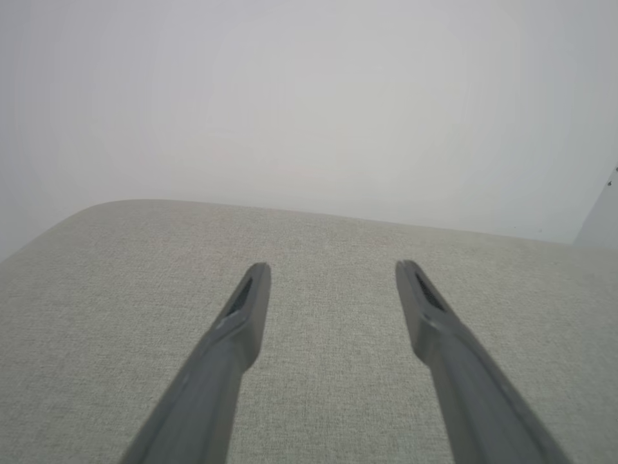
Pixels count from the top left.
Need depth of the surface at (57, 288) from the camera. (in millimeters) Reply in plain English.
328 mm from the camera.
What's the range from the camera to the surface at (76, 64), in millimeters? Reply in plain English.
Its depth is about 576 mm.
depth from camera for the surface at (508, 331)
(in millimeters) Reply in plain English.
It's roughly 297 mm from the lens.
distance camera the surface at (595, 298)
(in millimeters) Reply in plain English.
Roughly 360 mm.
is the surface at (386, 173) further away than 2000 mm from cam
no
